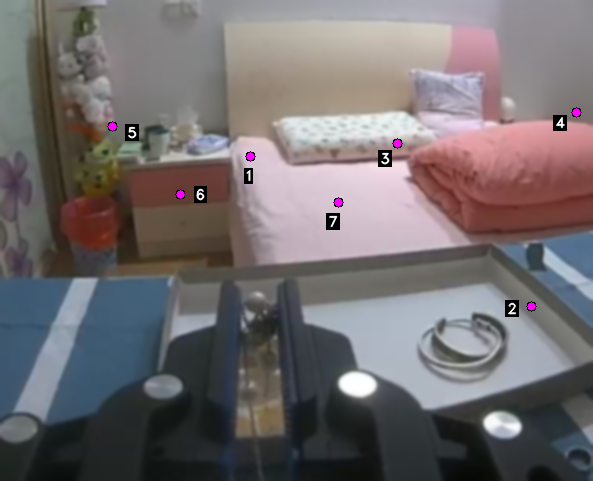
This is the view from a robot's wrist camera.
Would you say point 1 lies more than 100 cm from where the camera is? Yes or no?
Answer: yes
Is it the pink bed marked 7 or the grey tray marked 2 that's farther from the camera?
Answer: the pink bed
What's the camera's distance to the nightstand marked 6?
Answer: 197 cm
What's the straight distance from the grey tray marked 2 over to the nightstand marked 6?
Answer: 174 cm
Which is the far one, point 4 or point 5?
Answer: point 4
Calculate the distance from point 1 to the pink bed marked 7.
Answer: 60 cm
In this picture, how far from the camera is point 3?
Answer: 189 cm
